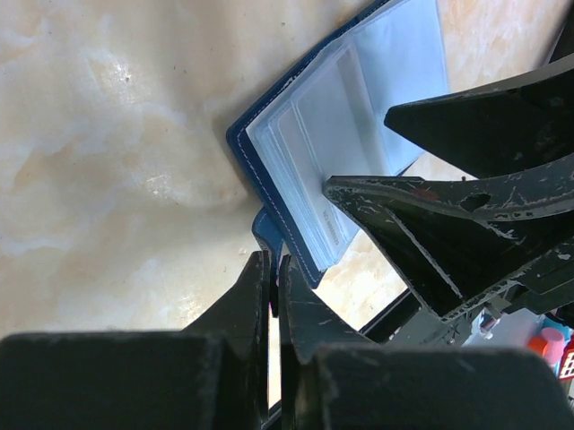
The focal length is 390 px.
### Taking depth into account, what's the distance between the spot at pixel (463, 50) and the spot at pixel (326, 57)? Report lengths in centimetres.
16.4 cm

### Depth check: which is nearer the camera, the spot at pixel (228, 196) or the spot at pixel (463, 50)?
the spot at pixel (228, 196)

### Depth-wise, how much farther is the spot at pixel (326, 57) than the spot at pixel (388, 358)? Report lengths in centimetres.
15.1 cm

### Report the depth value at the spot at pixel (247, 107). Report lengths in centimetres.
16.9 cm

